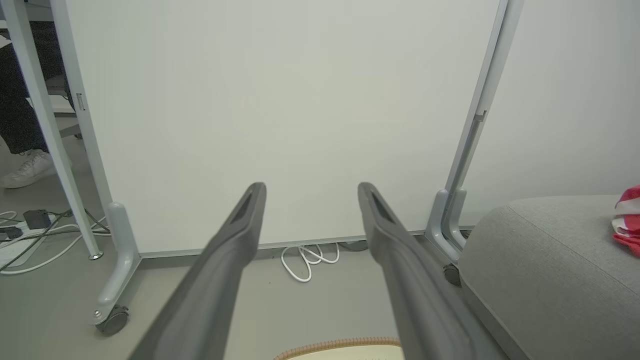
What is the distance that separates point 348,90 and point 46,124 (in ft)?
2.556

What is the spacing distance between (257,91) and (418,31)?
41.6 cm

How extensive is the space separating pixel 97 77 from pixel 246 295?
2.051 feet

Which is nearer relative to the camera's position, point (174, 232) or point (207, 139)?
point (207, 139)

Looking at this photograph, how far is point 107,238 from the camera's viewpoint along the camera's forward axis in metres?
0.834

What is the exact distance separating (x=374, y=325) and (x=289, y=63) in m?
0.677

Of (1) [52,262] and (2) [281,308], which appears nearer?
(2) [281,308]

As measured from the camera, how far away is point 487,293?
1.785 feet

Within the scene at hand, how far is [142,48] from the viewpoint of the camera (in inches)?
19.33

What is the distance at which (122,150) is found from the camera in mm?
561

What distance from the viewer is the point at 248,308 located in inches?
24.94

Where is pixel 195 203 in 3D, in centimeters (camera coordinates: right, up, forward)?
(-33.0, -8.4, 65.1)

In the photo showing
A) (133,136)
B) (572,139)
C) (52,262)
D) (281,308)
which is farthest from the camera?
(572,139)

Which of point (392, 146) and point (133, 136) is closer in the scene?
point (133, 136)

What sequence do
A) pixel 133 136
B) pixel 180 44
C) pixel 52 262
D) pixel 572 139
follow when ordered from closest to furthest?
pixel 180 44 < pixel 133 136 < pixel 52 262 < pixel 572 139

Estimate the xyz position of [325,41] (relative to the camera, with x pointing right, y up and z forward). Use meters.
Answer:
(0.015, 0.299, 0.558)

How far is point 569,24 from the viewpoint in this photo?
2.143ft

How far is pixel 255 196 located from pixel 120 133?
0.630 meters

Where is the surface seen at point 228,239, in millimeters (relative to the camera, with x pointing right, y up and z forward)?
(-28, -21, 76)

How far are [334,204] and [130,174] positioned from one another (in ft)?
1.761

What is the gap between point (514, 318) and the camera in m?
0.474

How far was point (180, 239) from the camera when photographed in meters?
0.685

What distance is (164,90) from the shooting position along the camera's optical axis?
20.90 inches
